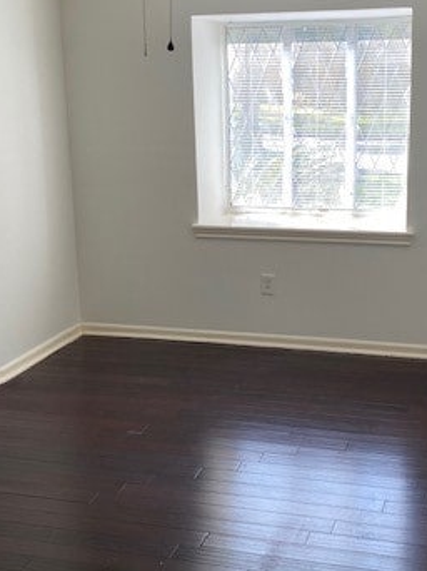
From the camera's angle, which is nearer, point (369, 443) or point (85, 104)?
point (369, 443)

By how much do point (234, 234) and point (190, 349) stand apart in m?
0.77

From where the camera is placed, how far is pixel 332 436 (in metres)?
3.74

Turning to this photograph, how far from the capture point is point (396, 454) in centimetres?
352

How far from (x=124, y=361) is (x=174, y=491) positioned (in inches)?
66.7

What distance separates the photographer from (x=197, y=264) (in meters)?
5.12

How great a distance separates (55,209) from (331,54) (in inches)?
77.7

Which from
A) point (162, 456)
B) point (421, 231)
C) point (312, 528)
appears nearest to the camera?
point (312, 528)

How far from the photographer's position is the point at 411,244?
4.62 m

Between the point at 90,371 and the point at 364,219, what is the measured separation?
6.23 ft

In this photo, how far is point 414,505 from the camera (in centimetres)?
310

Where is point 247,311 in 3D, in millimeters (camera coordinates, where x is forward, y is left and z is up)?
(5092, -220, -163)

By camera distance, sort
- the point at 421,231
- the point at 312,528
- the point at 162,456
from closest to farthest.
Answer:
the point at 312,528, the point at 162,456, the point at 421,231

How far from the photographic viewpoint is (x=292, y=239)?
4876 mm

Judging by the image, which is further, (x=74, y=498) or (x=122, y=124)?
(x=122, y=124)

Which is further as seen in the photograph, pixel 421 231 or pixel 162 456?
pixel 421 231

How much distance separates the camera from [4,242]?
15.2 ft

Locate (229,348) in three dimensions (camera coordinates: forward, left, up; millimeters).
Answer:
(5060, -103, -392)

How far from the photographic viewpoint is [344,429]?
3.81 meters

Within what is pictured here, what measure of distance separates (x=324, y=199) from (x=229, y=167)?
68cm

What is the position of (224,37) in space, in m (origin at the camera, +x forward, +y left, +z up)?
(5.03, -0.07, 1.58)

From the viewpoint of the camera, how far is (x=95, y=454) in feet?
12.1

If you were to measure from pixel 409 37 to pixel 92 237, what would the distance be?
7.79ft
